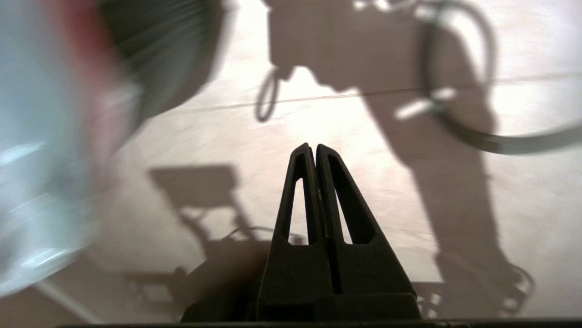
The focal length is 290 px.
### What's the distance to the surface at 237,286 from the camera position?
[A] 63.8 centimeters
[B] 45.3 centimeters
A

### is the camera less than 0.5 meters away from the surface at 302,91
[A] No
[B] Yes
B

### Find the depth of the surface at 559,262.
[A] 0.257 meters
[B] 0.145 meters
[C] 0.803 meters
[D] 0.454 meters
D

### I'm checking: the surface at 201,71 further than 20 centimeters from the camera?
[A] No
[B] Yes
B

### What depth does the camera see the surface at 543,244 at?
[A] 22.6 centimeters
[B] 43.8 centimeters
B

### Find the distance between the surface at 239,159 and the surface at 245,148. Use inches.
0.9 inches

